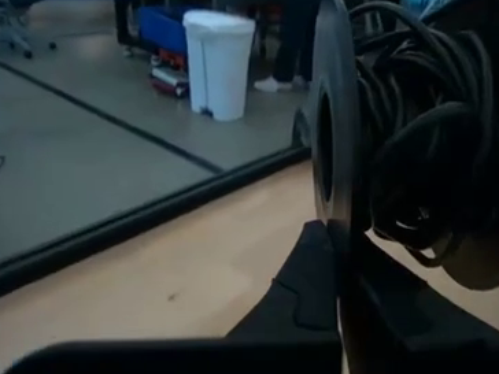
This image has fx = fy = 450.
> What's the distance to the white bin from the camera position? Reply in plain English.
About 8.6 feet from the camera.
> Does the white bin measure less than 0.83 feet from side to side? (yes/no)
No
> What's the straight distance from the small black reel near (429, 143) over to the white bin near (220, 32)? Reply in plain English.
Best guess: 8.9 feet.
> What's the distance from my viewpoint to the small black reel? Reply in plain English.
0.3 feet, roughly.
